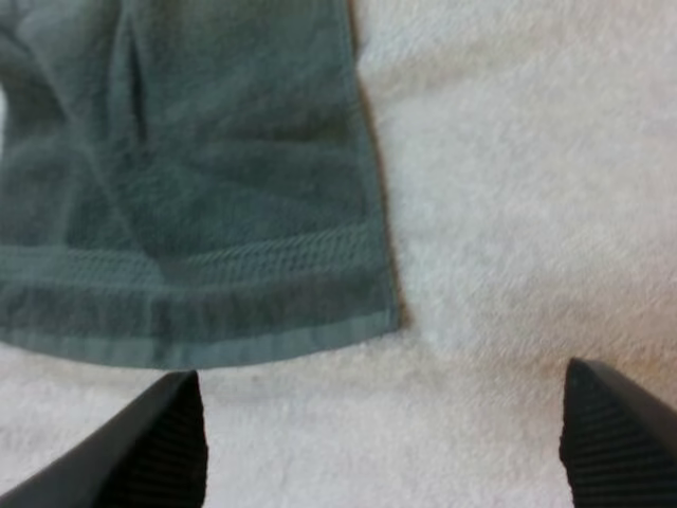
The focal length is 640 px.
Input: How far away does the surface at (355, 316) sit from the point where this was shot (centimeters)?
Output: around 35.9 centimeters
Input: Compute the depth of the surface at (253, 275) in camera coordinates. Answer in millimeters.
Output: around 381 millimeters
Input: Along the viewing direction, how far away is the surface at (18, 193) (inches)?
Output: around 17.3 inches
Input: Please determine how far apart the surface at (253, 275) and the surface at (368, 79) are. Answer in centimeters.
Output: around 13.3 centimeters
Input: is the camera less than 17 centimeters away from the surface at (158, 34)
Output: nope
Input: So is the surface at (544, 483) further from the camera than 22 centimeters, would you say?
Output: yep
